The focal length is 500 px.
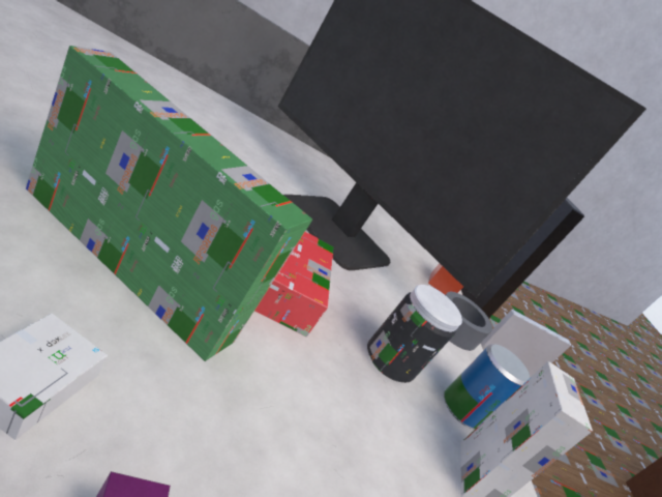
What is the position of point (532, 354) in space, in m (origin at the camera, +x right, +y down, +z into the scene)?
(1.014, 0.535, 2.513)

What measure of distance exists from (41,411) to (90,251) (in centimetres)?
23.9

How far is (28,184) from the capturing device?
2.023 ft

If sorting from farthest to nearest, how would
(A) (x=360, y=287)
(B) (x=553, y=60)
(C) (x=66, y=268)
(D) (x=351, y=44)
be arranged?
(D) (x=351, y=44), (A) (x=360, y=287), (B) (x=553, y=60), (C) (x=66, y=268)

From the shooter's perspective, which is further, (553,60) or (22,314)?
(553,60)

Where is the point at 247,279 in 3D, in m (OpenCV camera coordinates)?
(-0.084, 0.031, 0.505)

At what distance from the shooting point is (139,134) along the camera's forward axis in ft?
1.717

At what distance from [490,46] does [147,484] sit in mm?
766

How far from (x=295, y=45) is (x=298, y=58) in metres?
0.032

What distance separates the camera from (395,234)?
1.181 meters

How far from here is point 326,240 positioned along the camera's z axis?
93.5 cm

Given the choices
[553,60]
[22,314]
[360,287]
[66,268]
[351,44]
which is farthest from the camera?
[351,44]

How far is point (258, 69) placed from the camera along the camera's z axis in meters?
1.261

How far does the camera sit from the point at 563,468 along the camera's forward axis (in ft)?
7.708

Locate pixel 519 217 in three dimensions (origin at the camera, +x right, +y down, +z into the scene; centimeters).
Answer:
(29.6, -4.8, 78.2)

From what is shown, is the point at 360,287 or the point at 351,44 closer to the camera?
the point at 360,287

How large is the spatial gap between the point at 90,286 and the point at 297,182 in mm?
615

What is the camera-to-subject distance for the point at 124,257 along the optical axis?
0.573m

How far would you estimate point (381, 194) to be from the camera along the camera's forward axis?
3.070 feet

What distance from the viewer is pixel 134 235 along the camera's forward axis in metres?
0.559

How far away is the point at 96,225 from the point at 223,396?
24.8cm

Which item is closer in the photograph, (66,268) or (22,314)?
(22,314)

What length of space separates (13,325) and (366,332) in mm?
476
